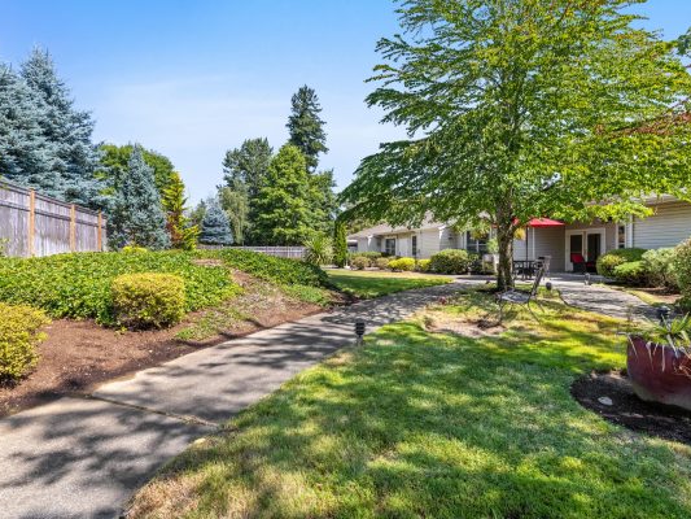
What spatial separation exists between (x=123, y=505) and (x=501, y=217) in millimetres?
9898

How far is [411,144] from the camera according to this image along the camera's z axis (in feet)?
31.3

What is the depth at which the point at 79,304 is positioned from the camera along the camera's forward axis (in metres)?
6.36

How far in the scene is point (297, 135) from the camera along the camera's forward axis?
46.3 m

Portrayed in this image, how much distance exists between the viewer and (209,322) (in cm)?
684

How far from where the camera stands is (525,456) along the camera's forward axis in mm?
2486

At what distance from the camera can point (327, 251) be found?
18.0m

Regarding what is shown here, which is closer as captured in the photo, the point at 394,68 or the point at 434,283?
the point at 394,68

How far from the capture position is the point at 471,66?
8464 millimetres

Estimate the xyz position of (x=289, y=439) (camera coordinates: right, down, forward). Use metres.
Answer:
(-0.41, 1.34, 2.83)

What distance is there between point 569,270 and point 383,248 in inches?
587

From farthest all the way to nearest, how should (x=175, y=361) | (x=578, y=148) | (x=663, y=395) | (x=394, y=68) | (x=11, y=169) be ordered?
(x=11, y=169) > (x=394, y=68) > (x=578, y=148) > (x=175, y=361) > (x=663, y=395)

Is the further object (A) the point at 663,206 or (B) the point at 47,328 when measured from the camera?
(A) the point at 663,206

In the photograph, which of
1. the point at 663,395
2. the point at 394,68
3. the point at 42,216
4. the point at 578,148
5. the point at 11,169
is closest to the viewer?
the point at 663,395

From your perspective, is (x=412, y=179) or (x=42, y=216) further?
(x=42, y=216)

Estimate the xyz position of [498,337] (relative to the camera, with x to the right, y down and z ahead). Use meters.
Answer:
(2.45, 1.25, 5.95)

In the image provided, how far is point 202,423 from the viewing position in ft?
10.7

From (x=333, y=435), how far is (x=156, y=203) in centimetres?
2767

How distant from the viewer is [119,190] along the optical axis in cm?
2599

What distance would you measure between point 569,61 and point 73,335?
409 inches

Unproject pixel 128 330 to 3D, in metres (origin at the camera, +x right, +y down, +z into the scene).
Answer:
(-3.39, 1.11, 6.05)

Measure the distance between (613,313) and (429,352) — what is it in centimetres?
519

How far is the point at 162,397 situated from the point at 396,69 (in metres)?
8.74
